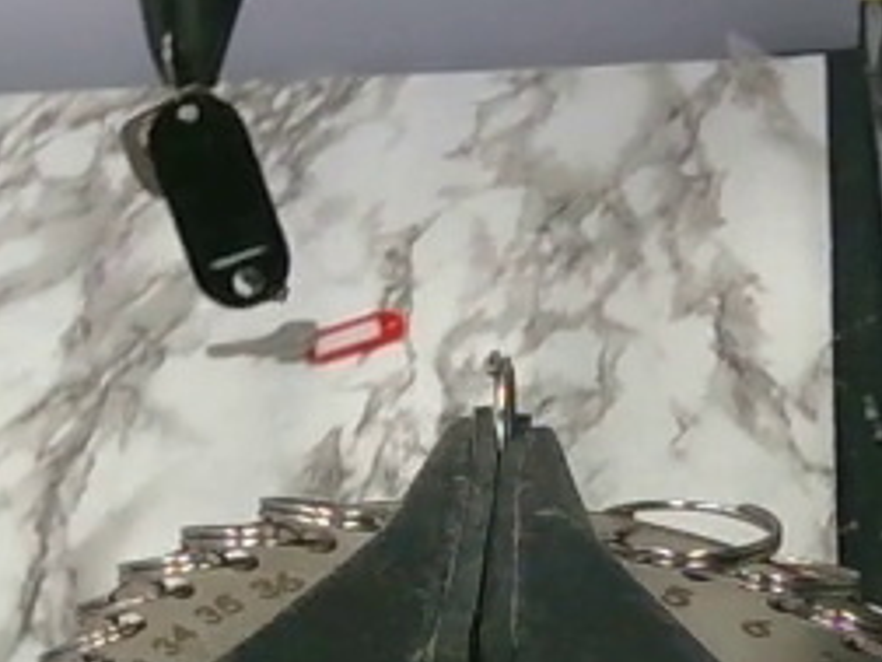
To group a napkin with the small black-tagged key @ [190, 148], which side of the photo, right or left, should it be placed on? left
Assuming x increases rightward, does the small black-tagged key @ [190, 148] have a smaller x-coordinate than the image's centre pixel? yes
